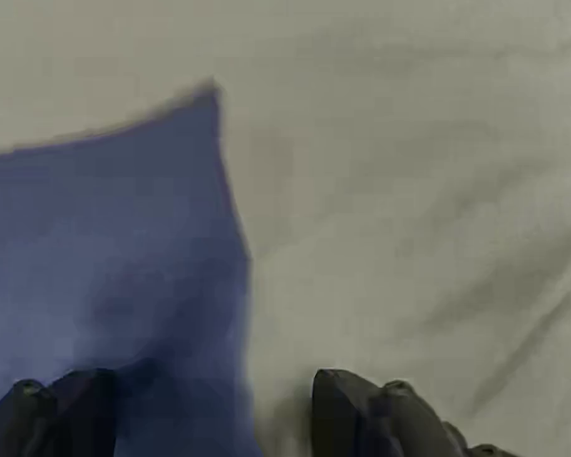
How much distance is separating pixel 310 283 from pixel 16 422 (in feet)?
0.333

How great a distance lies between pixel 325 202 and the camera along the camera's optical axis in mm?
142

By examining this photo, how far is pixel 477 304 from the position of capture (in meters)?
0.134

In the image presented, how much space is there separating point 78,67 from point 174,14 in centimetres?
6.8

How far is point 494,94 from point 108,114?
219 mm

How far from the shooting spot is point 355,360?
0.391ft

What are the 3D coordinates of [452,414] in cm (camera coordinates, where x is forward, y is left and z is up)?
(11.6, -6.6, -6.9)

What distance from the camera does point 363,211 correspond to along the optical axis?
0.143 metres

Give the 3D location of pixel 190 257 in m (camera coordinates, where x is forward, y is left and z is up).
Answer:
(0.120, 0.033, -0.010)

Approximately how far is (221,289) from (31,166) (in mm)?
100

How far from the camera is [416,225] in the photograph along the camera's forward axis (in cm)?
14.4

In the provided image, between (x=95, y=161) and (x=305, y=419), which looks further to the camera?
(x=95, y=161)

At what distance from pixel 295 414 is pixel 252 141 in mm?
108

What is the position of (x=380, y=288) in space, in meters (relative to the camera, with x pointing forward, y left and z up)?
(0.131, -0.036, -0.022)

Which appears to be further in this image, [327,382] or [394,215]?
[394,215]

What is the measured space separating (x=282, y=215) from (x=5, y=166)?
0.126 metres

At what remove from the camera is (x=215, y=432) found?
3.96 inches

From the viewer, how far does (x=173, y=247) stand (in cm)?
12.1

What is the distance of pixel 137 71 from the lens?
0.522 feet

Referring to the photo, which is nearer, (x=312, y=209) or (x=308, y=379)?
(x=308, y=379)

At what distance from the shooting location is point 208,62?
166mm
